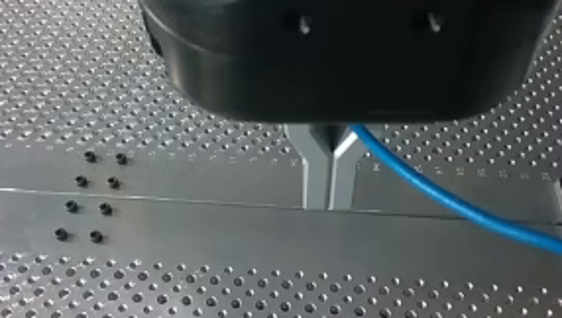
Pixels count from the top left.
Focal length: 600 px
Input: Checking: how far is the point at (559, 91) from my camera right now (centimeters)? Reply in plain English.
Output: Measured from the camera, the point at (559, 91) is 64.9 cm away.
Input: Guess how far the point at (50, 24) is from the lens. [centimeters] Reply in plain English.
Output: The camera is separated from the point at (50, 24) by 71.5 cm.
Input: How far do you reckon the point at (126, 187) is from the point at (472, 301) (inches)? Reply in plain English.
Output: distance from the point at (126, 187) to the point at (472, 301) is roughly 12.6 in
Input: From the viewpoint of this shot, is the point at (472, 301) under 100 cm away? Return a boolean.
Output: true
